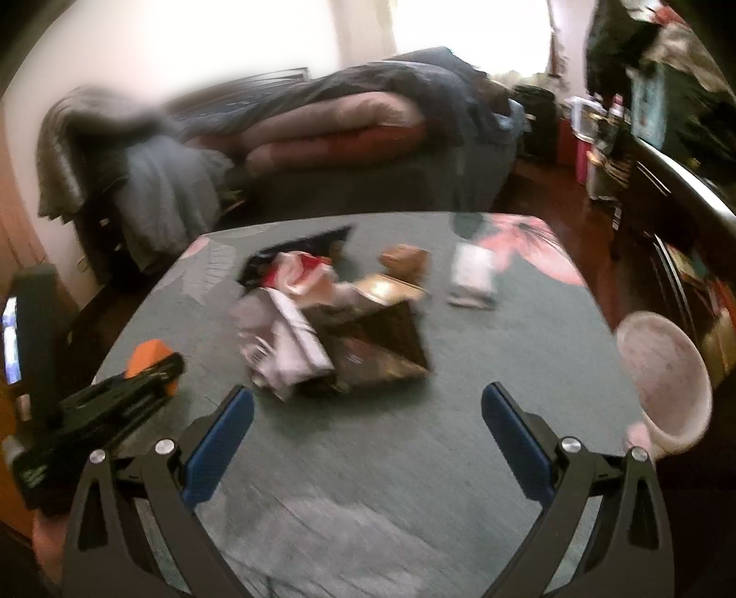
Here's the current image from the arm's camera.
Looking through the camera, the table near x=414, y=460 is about 15.1 cm away.
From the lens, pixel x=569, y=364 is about 17.7 cm away.
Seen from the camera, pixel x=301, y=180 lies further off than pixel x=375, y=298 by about 45.0 cm.
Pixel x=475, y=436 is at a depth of 15.5 cm.
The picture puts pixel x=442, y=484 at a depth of 13.7 cm.
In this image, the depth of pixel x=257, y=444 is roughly 16.9 cm.
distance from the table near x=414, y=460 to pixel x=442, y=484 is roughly 2.3 cm
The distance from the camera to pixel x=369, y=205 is 61.3 cm.
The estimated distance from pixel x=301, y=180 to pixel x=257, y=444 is 66.5 cm.
